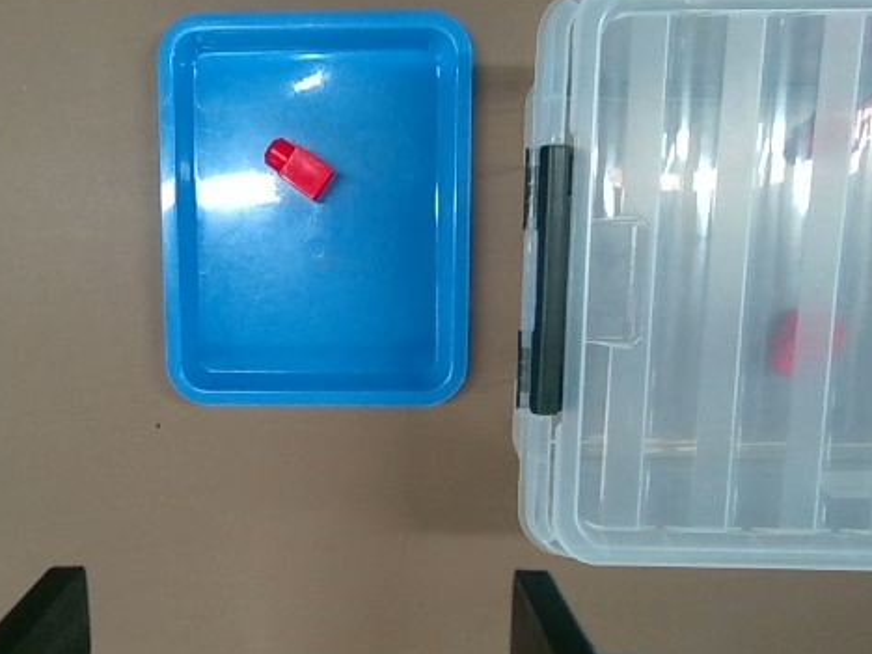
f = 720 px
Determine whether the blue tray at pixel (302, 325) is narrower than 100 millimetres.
no
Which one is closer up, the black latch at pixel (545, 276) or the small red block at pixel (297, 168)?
The black latch is nearer.
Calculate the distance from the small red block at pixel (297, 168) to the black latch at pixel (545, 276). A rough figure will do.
Just about 24 centimetres.
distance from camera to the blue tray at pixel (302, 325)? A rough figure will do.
I'd estimate 66 centimetres.
